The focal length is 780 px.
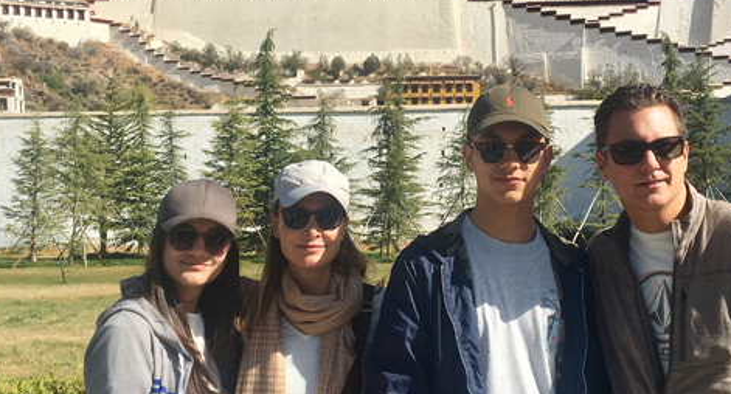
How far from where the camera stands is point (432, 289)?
2.40 metres

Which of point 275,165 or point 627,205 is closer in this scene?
point 627,205

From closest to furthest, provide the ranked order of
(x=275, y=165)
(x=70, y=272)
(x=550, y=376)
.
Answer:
(x=550, y=376), (x=70, y=272), (x=275, y=165)

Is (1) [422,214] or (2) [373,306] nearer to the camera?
(2) [373,306]

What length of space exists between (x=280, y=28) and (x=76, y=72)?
1436 cm

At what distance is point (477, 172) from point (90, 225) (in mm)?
27768

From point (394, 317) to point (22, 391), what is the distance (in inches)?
137

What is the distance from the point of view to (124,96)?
3708 centimetres

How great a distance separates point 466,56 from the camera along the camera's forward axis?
55.2 meters

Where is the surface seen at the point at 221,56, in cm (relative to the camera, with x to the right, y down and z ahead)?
(-1042, -1020, 5692)

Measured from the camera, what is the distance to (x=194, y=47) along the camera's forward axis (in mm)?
58442

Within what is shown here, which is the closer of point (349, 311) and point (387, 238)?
point (349, 311)

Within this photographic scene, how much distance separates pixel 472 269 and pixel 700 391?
29.9 inches

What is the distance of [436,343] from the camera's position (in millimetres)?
2393

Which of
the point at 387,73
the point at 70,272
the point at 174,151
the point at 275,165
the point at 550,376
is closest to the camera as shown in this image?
the point at 550,376

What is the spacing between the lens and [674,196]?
2.38 m

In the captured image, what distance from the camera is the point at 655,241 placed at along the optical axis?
2.42 meters

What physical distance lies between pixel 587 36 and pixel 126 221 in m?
34.6

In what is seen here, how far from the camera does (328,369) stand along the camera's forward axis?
257 cm

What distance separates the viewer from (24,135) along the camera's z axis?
32546mm

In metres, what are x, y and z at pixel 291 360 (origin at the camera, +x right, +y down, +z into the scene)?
(-0.24, 0.53, 2.60)

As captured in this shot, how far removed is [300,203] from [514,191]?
0.71m

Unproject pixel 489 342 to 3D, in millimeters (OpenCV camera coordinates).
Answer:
(377, 438, 2377)
